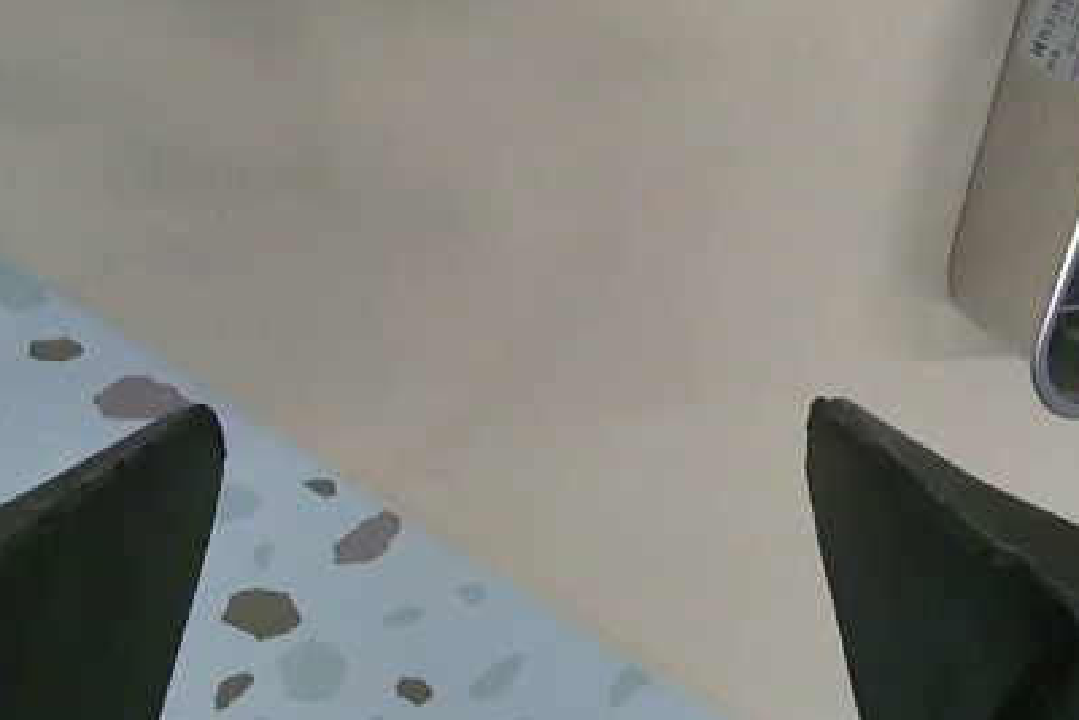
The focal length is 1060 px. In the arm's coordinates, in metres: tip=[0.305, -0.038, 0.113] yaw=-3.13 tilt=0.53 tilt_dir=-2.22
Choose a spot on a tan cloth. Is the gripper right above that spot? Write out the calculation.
Tan cloth: at (457, 4)
Going straight down, the gripper lands at: (375, 172)
Error right in the picture ≈ 0.019 m
Error up in the picture ≈ 0.036 m
Picture right, in the arm's axes = (cos(yaw), sin(yaw)) = (cos(-3.13), sin(-3.13)) = (-1.000, -0.012)
Picture up, in the arm's axes = (-sin(yaw), cos(yaw)) = (0.012, -1.000)
Move = error right · picture right + error up · picture up = 0.019 · (-1.000, -0.012) + 0.036 · (0.012, -1.000) = (-0.019, -0.036) m
New position = tip + move = (0.305, -0.038) + (-0.019, -0.036) = (0.286, -0.074) m
Length of the move = √((-0.019)² + (-0.036)²) = 0.041 m
Lined up (within 0.02 m)? 0.041 ≥ 0.02, so no
